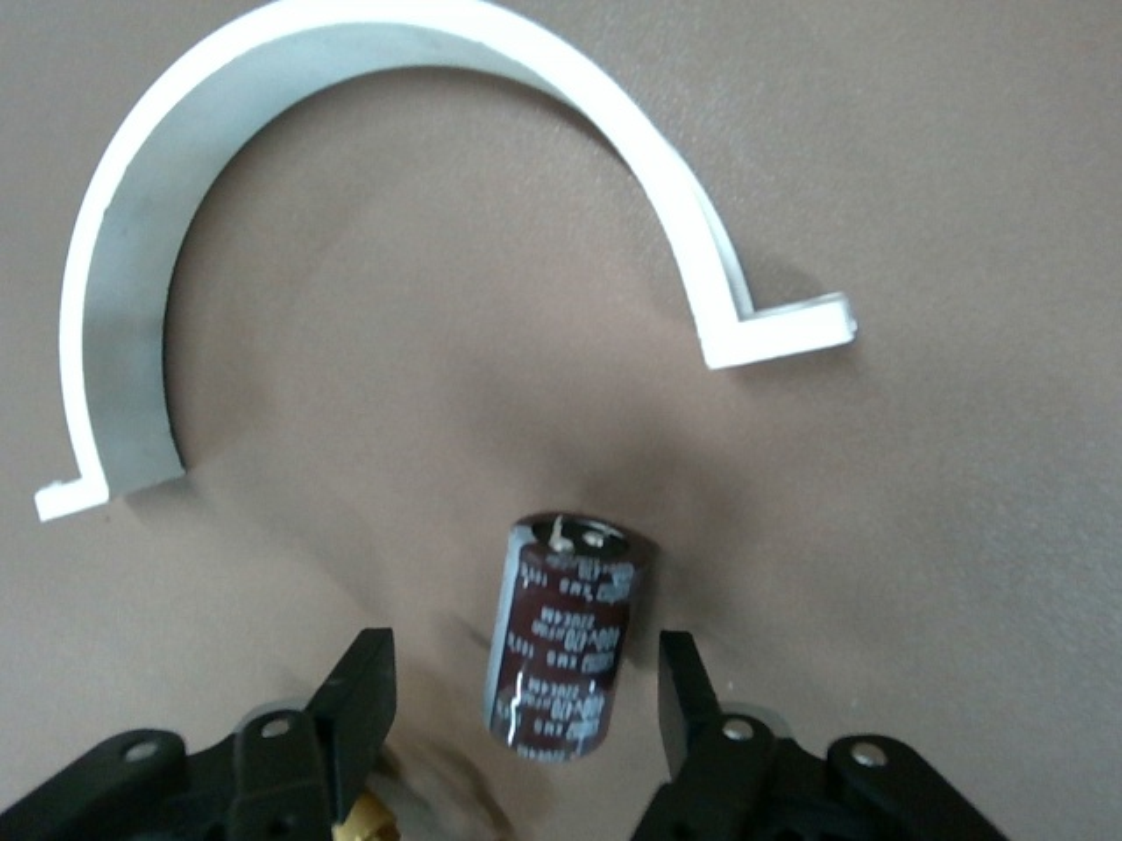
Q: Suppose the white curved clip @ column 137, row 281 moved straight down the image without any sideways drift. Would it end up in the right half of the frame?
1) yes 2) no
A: 2
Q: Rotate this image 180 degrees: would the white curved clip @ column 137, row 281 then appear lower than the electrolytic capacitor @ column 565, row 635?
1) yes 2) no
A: 1
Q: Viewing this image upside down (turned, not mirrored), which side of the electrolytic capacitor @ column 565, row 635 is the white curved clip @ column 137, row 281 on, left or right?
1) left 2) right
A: 2
